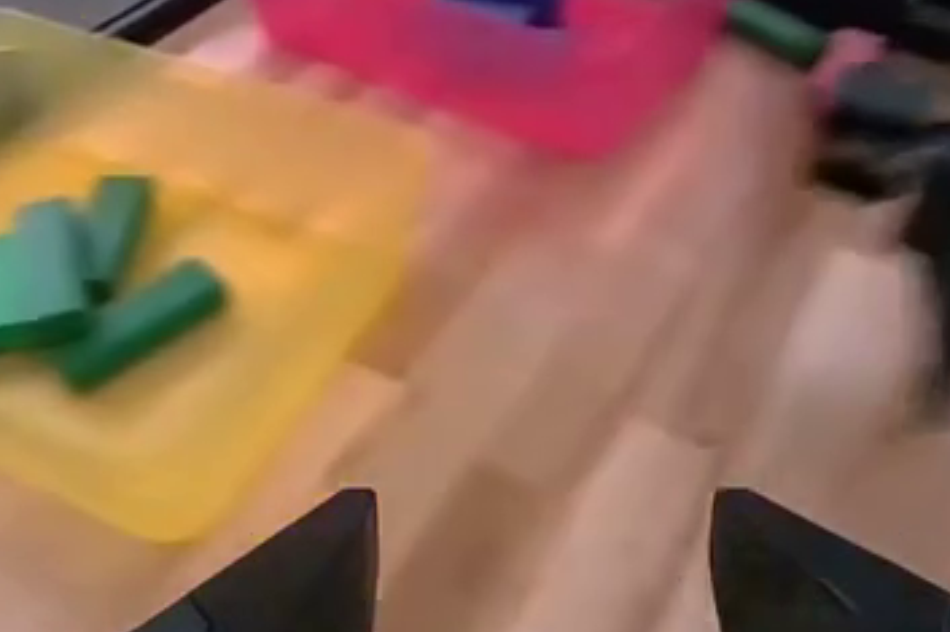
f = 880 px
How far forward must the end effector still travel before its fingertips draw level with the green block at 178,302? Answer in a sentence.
Moving straight along its axis, the tool tip reaches the level of the green block at 178,302 after 0.255 m.
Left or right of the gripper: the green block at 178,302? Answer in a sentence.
The side of the gripper that the green block at 178,302 is on is the left.
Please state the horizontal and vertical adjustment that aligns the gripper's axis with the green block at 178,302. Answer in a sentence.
Aligning the claw with the green block at 178,302 in the gripper frame takes 0.134 m left and 0.037 m down.
